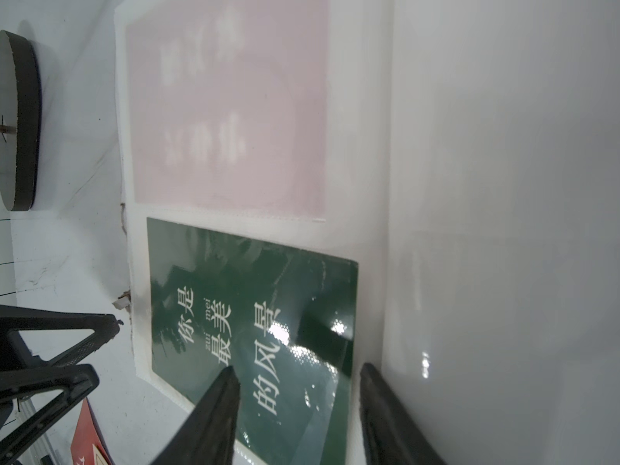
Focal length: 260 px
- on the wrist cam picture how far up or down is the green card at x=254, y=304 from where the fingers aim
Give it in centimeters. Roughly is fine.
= 1 up
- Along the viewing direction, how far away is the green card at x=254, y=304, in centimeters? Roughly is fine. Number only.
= 12
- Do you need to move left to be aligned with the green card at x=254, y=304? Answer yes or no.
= Yes.
